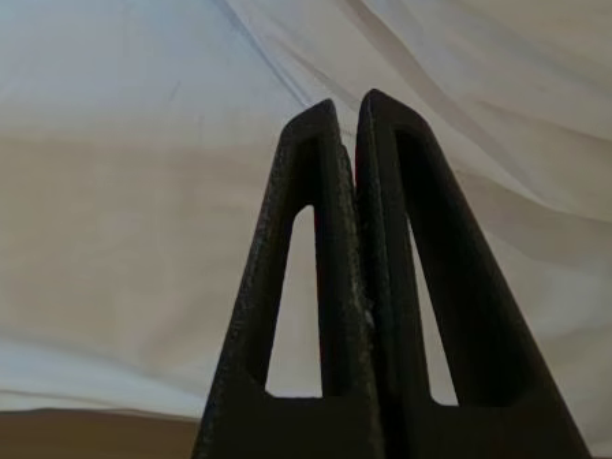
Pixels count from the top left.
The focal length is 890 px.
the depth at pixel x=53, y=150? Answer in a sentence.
Looking through the camera, pixel x=53, y=150 is about 48.1 centimeters away.
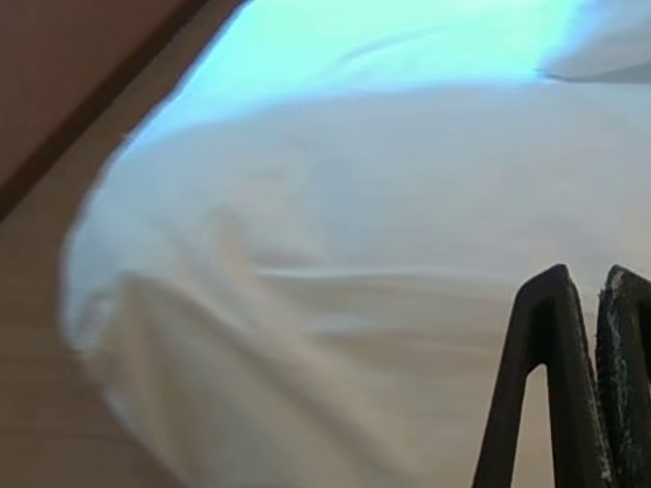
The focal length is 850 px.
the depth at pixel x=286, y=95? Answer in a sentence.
Looking through the camera, pixel x=286, y=95 is about 60.6 centimeters away.
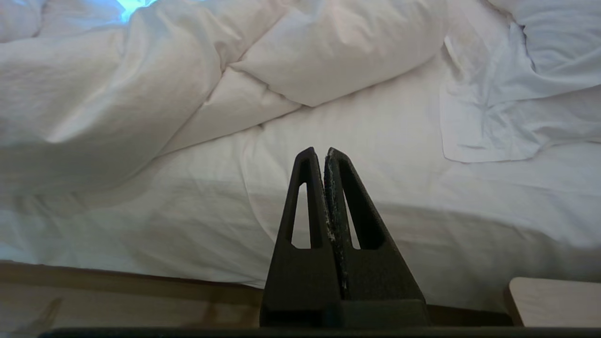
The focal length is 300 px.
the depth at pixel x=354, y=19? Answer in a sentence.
Looking through the camera, pixel x=354, y=19 is about 46.4 centimeters away.
